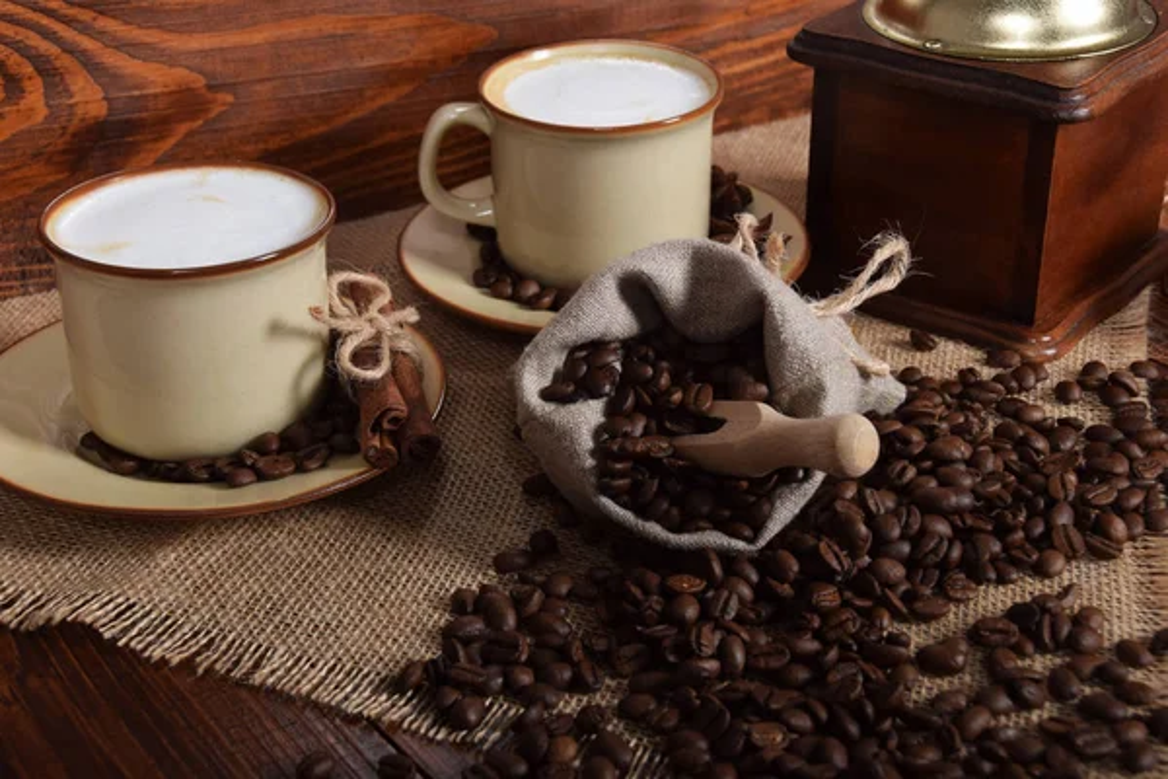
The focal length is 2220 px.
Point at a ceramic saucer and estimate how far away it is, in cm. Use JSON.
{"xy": [460, 258], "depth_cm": 81.9}
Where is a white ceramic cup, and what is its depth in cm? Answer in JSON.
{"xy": [583, 170], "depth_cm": 76.5}
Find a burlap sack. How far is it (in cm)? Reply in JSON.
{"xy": [703, 316], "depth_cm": 69.7}
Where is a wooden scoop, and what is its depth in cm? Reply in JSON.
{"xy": [781, 443], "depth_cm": 65.0}
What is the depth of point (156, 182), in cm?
71.6
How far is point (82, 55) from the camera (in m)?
0.80
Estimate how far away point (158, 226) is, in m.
0.69
